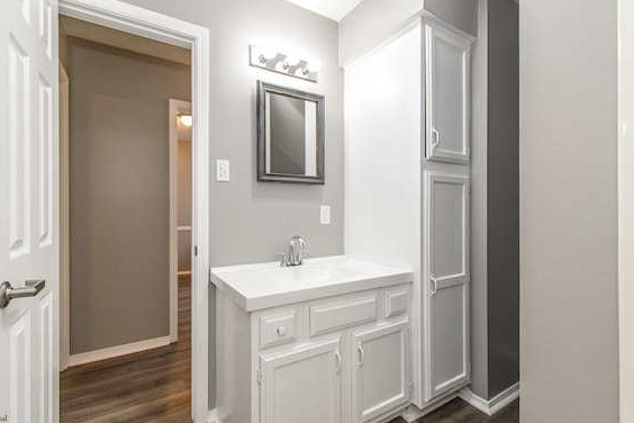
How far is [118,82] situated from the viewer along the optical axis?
93.0 inches

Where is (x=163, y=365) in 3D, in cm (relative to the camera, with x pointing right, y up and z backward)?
(-119, -118, -230)

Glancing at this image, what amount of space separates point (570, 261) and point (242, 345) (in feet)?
3.91

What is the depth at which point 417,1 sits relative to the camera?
1646 mm

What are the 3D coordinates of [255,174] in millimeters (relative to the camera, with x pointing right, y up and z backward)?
(-382, 226, -1845)

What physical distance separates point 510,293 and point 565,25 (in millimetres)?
1754

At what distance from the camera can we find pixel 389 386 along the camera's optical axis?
1.66 m

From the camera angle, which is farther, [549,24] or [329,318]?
[329,318]

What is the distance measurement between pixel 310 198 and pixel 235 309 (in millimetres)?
937

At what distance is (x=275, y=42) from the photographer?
1934 millimetres

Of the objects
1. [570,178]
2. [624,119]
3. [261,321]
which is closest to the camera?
[624,119]

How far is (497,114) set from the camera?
198 cm

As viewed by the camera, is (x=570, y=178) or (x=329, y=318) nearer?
(x=570, y=178)

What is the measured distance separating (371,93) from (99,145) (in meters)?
2.10

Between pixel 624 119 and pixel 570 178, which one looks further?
pixel 570 178

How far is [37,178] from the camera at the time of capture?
1023 millimetres

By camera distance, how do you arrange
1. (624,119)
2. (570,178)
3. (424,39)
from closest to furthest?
(624,119) < (570,178) < (424,39)

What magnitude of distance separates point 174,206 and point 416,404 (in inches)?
91.4

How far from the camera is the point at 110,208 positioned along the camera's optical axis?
7.74ft

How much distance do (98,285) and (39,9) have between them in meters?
1.97

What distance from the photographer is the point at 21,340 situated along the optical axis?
0.88 m

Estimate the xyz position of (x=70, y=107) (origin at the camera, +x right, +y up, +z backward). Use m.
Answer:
(-1.85, 0.78, -2.16)

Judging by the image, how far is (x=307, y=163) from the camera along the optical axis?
2.03 m
